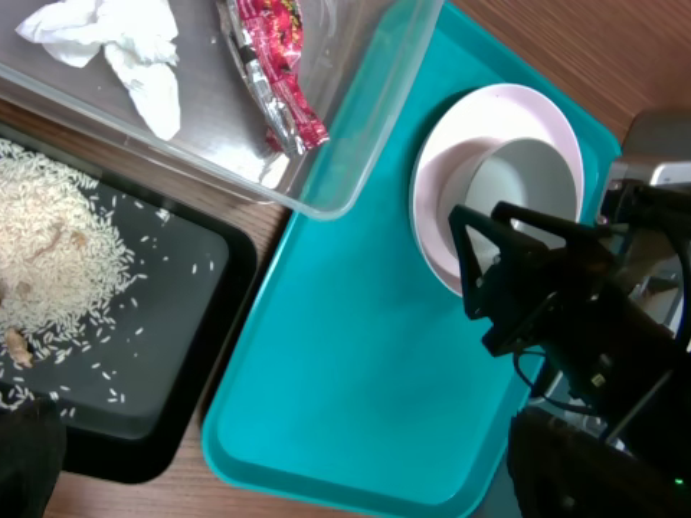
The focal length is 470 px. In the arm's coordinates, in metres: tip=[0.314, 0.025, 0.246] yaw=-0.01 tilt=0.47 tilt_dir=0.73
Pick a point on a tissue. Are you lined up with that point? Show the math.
Tissue: pixel (74, 26)
Going straight down, the gripper lands at: (161, 259)
Offset right in the picture ≈ -0.047 m
Offset up in the picture ≈ 0.136 m
Picture right, in the arm's axes = (cos(yaw), sin(yaw)) = (cos(-0.01), sin(-0.01)) = (1.000, -0.010)
Picture up, in the arm's axes = (-sin(yaw), cos(yaw)) = (0.010, 1.000)
Move = offset right · picture right + offset up · picture up = -0.047 · (1.000, -0.010) + 0.136 · (0.010, 1.000) = (-0.046, 0.136) m
Target = tip + move = (0.314, 0.025) + (-0.046, 0.136) = (0.268, 0.161) m
Length of the move = √((-0.046)² + 0.136²) = 0.144 m
Lined up (within 0.02 m)? 0.144 ≥ 0.02, so no
